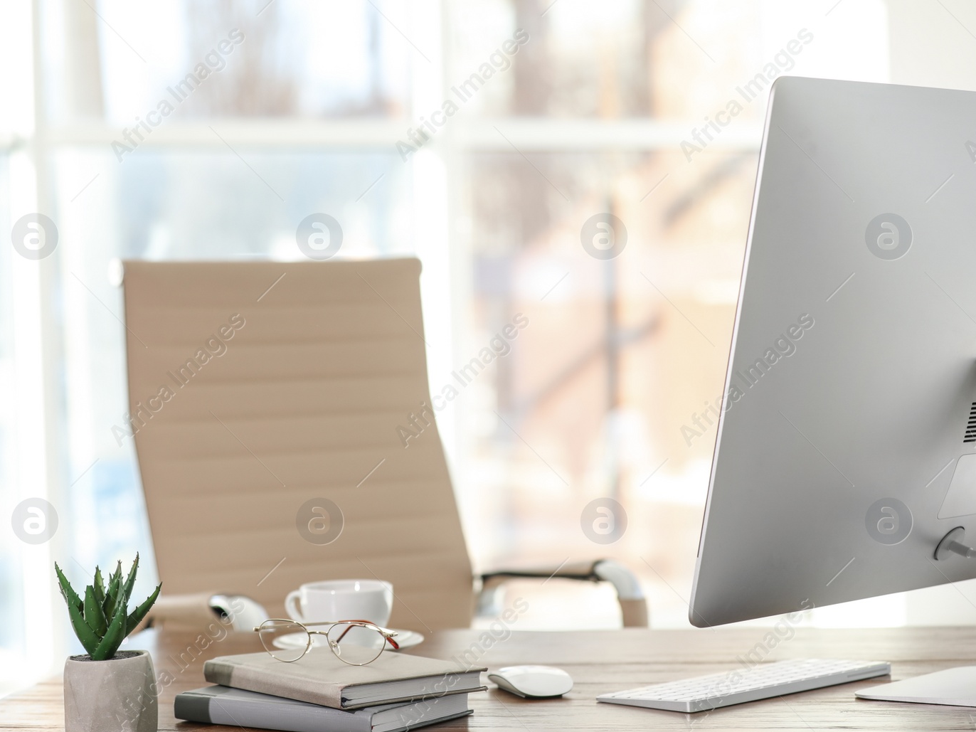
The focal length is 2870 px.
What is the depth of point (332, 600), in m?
3.04
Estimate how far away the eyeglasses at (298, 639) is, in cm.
296.0
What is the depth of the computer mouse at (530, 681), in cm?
282.2
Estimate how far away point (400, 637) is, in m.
3.06
